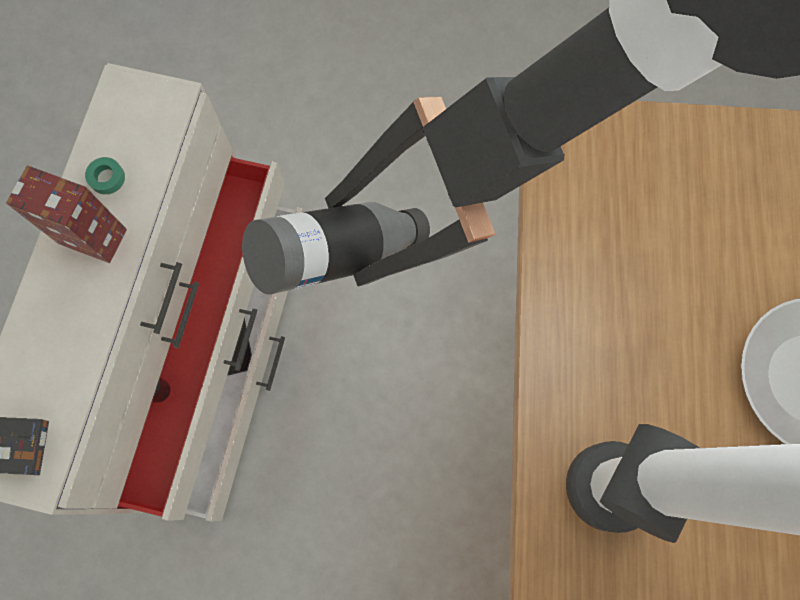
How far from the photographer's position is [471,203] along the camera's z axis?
436 millimetres

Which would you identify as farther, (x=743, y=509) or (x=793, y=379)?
(x=793, y=379)

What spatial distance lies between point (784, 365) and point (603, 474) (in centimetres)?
27.9

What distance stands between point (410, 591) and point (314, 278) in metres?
1.333

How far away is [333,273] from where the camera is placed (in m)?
0.511

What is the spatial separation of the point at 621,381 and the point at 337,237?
48.6 cm

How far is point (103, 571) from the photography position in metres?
1.668

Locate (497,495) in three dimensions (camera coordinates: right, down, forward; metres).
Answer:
(0.222, 0.445, 1.714)

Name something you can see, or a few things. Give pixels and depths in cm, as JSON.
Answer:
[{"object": "bottle", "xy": [326, 243], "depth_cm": 49.6}]

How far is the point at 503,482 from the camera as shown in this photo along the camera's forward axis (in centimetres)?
172.1

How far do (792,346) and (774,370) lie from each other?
0.122 feet

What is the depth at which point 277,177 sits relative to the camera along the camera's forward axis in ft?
5.190

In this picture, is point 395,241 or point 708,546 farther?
point 708,546

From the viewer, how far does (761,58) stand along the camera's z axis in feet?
1.000

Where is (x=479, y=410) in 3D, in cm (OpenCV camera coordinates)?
(18.6, 25.9, 176.5)

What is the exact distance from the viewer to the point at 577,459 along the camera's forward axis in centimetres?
81.5

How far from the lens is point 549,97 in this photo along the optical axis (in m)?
0.367

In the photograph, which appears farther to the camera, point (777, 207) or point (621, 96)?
point (777, 207)
